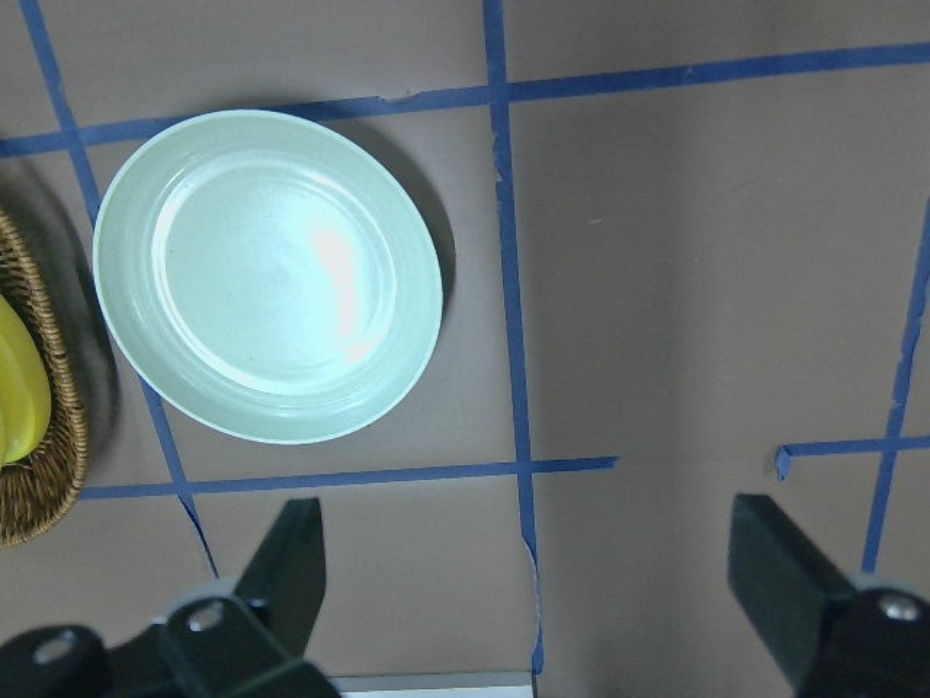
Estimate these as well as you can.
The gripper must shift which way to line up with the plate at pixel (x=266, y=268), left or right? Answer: left
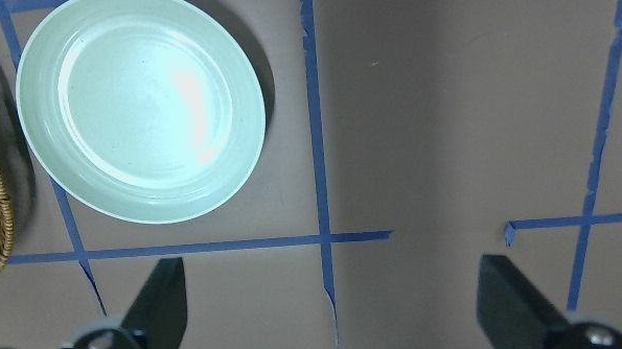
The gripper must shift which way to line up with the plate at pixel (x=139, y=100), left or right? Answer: left
